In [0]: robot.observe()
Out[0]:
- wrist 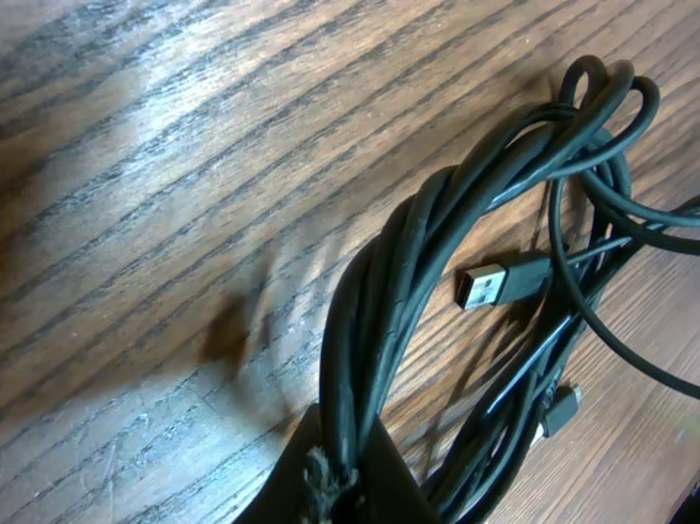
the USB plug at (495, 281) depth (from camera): 5.6 inches.
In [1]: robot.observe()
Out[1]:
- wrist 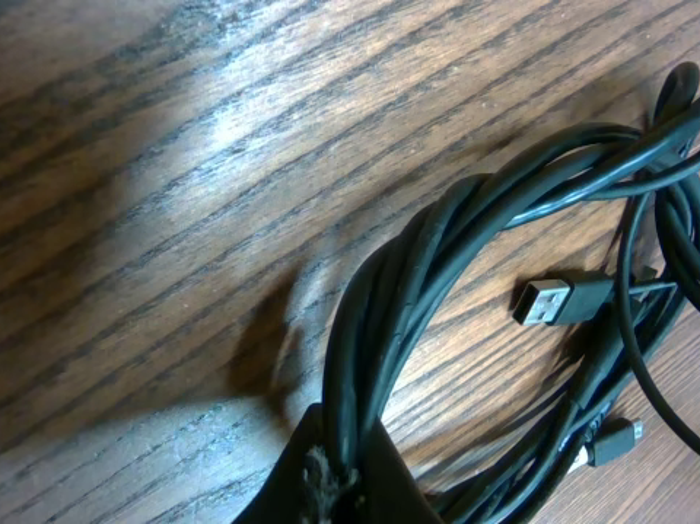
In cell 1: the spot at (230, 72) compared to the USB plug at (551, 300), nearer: The spot at (230, 72).
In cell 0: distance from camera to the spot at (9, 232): 2.9 inches.
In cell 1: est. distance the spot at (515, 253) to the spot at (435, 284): 1.7 inches.
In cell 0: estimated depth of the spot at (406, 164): 4.6 inches.
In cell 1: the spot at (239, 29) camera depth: 2.9 inches.
